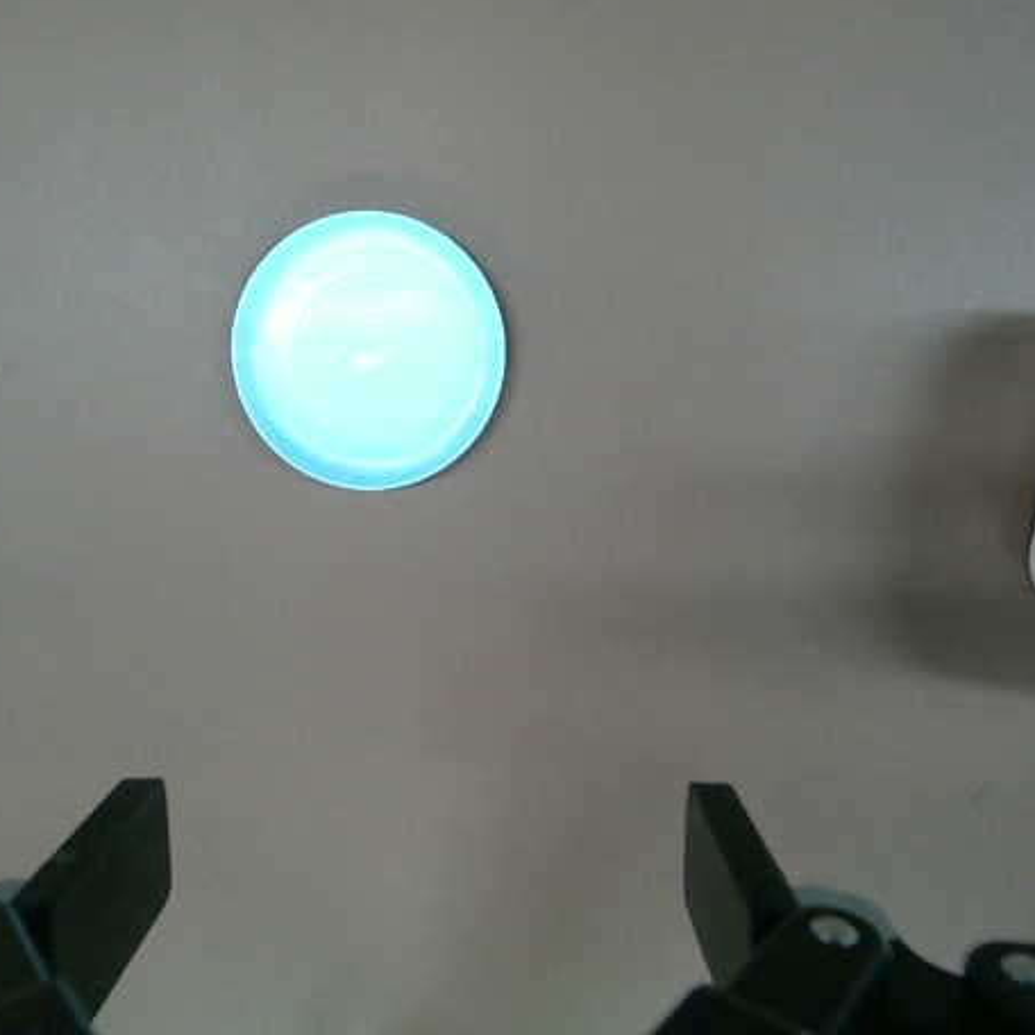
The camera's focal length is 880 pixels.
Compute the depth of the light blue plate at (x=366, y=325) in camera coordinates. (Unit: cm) roughly 59.3 cm
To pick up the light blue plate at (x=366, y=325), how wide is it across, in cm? roughly 18.4 cm
